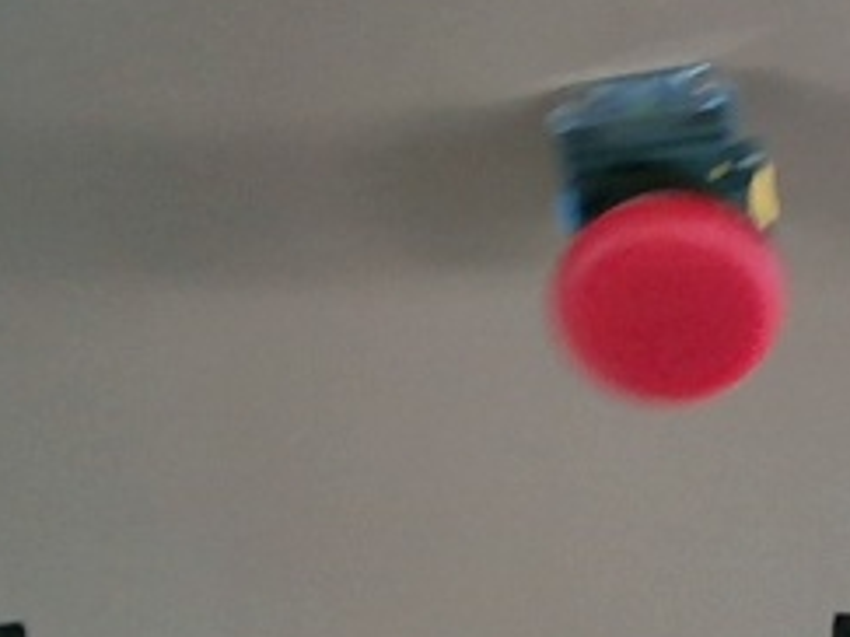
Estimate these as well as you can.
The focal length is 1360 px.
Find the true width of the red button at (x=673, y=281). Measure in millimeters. 38
